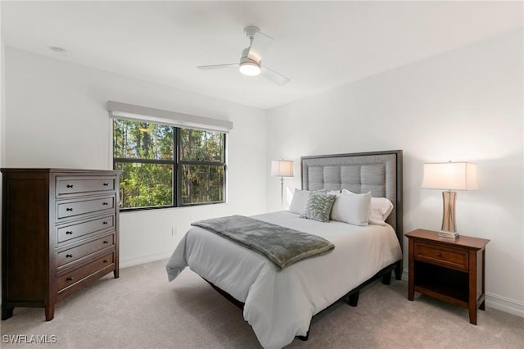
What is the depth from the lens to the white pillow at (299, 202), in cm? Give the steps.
Opposite edges: (303, 189), (296, 213)
Real size across the line of sight ≈ 35.3 cm
Size in pixels = sqrt((303 - 296)^2 + (213 - 189)^2) = 25 px
Focal length ≈ 250 px
Depth = focal length * real size / size in pixels = 250 * 35.3 / 25 = 353.0 cm
